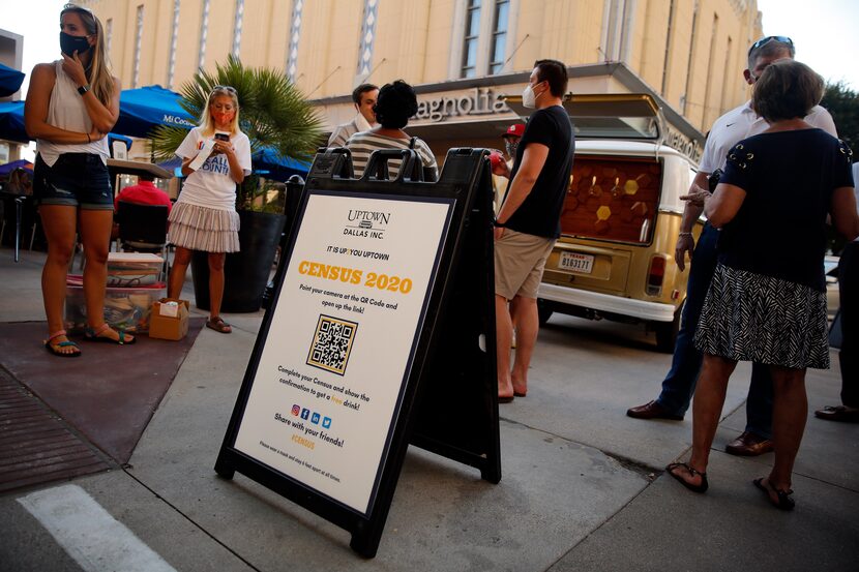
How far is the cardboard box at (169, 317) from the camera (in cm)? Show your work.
Edge pixels: (168, 298), (168, 340)
Real span ≈ 30.2 cm
Span in pixels = 340 − 298 = 42 px
Focal length ≈ 620 px
Distance from the camera = focal length × real span ÷ span in pixels = 620 × 30.2 ÷ 42 = 445.8 cm
